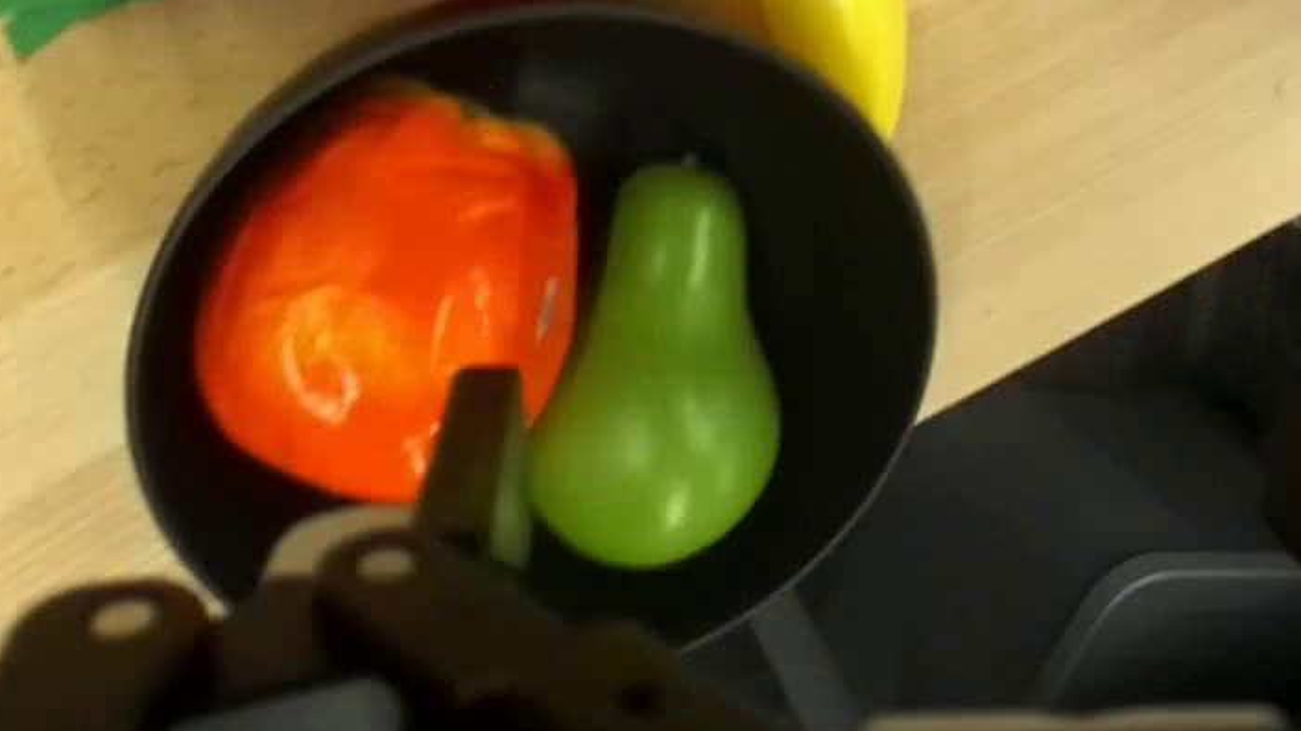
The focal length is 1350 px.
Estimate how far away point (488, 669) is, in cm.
9.3
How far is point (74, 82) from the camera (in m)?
0.284
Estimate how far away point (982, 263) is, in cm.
36.2
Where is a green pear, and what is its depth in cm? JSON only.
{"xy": [659, 421], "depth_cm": 30.1}
